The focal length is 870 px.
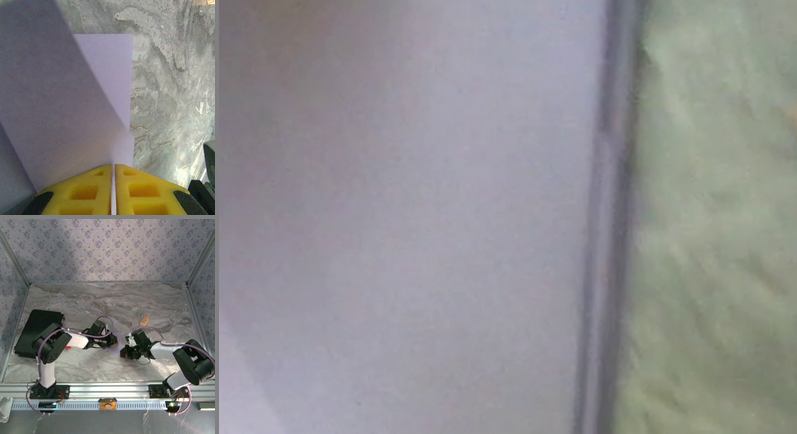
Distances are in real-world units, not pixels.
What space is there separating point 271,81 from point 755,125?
4.9 centimetres

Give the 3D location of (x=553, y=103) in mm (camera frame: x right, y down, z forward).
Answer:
(3, -9, 71)

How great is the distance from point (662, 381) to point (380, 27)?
3.9 cm

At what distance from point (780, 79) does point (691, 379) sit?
0.023 metres

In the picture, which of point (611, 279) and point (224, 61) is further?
point (224, 61)

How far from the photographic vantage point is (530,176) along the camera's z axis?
7.4 cm

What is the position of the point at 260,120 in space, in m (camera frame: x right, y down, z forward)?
(-0.027, -0.010, 0.092)

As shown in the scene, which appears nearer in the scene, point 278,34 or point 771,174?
point 771,174

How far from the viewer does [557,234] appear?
0.240ft

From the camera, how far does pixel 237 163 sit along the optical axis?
0.095 meters

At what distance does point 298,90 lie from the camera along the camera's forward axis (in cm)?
8.7

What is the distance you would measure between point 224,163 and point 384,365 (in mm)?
31

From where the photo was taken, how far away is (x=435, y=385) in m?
0.084

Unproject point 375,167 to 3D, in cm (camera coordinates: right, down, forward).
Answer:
(-1.3, -0.5, 8.3)

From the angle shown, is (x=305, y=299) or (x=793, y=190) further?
(x=305, y=299)

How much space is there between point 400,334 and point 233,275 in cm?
2.7

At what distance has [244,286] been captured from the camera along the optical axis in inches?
3.90

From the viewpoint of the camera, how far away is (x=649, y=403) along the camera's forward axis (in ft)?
0.238

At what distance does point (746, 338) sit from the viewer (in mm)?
67

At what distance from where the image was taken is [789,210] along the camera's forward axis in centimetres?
6.4

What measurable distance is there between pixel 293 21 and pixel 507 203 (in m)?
0.030
